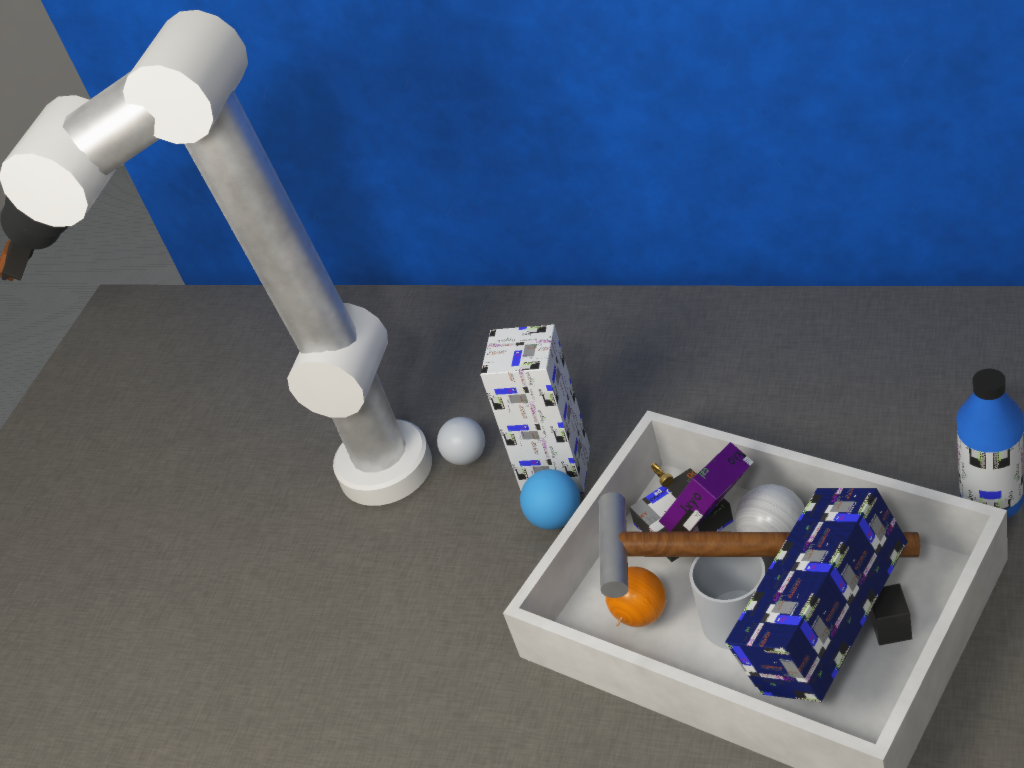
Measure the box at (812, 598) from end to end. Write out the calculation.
Actual size: about 21.9 cm
Endpoints: (761, 694), (872, 488)
Size in pixels = sqrt((872 - 761)^2 + (694 - 488)^2) = 234 px
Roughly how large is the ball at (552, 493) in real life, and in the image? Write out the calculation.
Actual size: about 6.4 cm
Endpoints: (532, 522), (566, 474)
Size in pixels = sqrt((566 - 532)^2 + (522 - 474)^2) = 59 px
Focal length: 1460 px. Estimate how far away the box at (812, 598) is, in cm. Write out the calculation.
Depth = focal length * actual size / size in pixels = 1460 * 21.9 / 234 = 136.6 cm
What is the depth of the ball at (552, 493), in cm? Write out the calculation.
Depth = focal length * actual size / size in pixels = 1460 * 6.4 / 59 = 158.4 cm
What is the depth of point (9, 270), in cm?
151.5
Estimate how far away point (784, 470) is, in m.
1.533
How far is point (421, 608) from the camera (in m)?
1.586
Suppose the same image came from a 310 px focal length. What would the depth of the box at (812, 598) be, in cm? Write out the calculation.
Depth = focal length * actual size / size in pixels = 310 * 21.9 / 234 = 29.0 cm
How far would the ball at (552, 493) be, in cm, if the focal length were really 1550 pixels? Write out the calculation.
Depth = focal length * actual size / size in pixels = 1550 * 6.4 / 59 = 168.1 cm
